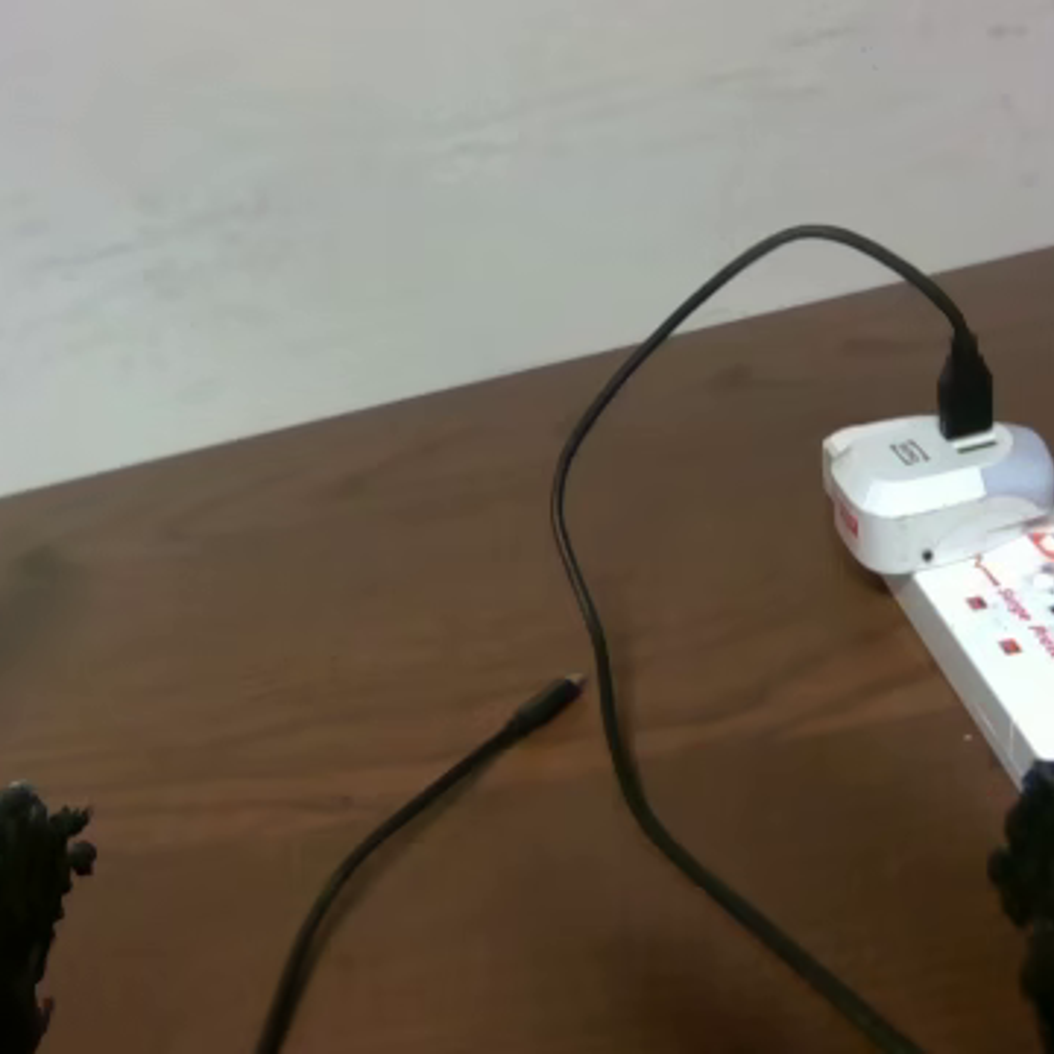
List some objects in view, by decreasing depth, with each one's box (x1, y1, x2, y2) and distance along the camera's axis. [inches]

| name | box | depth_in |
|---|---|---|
| black USB cable | [255, 676, 583, 1054] | 13.8 |
| black USB cable | [550, 225, 993, 1054] | 12.6 |

